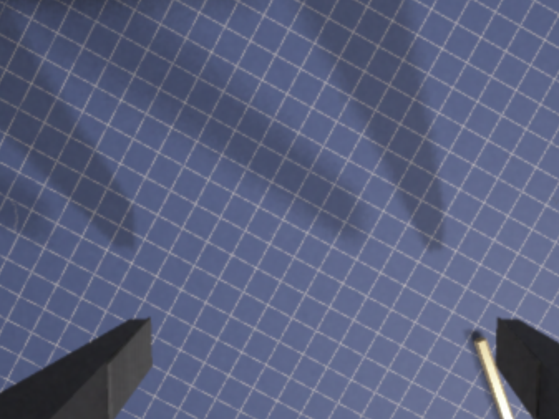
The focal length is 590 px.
Input: 400mm: is the spot at 203,229 farther than that from the camera?
Output: No.
Input: Give the depth of the spot at 10,161 relative to the camera. Report lengths in mm. No need to be exact.
Output: About 185mm.
Input: Depth of the spot at 362,100 from the viewer (mm)? No need to be exact.
Output: Roughly 173mm from the viewpoint.
Input: Checking: how far is the spot at 27,315 from my camera right now (mm)? No need to be exact.
Output: Around 191mm.
